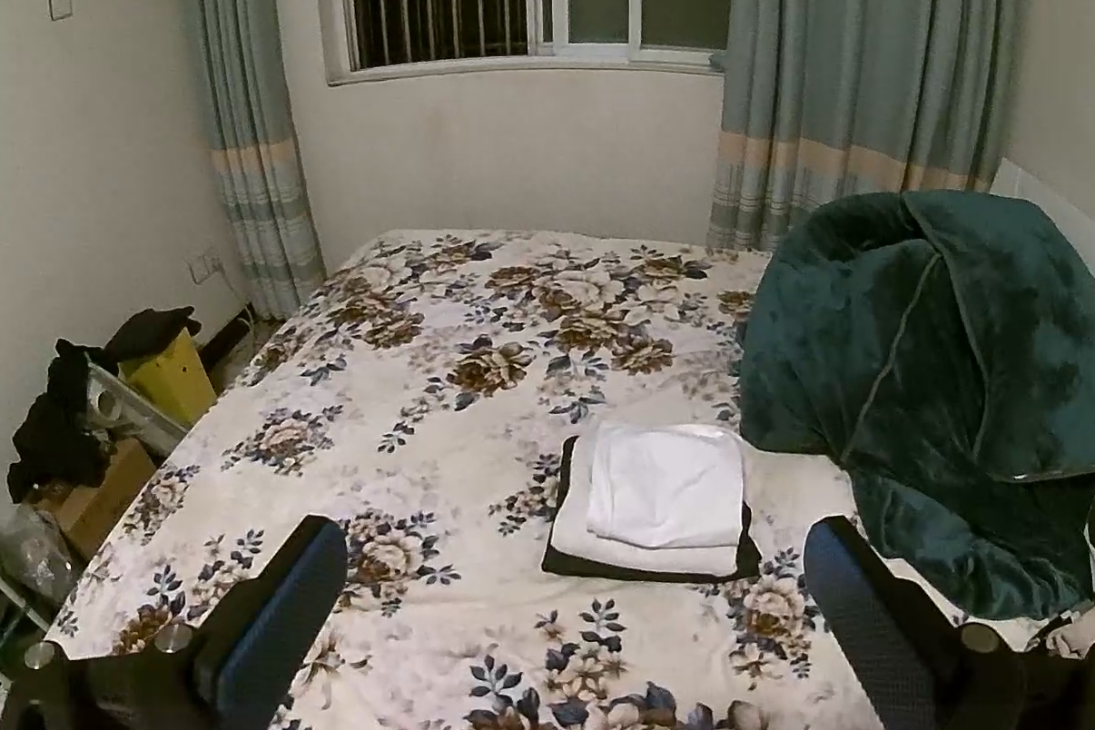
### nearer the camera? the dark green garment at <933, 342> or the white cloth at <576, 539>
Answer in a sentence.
Depth-wise, of the dark green garment at <933, 342> and the white cloth at <576, 539>, the nearer is the white cloth.

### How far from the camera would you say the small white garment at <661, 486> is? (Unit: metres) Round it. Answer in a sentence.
The range from the camera to the small white garment at <661, 486> is 0.76 m.

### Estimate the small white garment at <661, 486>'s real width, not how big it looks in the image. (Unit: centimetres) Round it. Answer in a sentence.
The physical width of the small white garment at <661, 486> comes out to 22 cm.

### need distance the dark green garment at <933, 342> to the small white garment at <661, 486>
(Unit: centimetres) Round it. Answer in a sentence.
In the real scene, the dark green garment at <933, 342> and the small white garment at <661, 486> are separated by 57 cm, point to point.

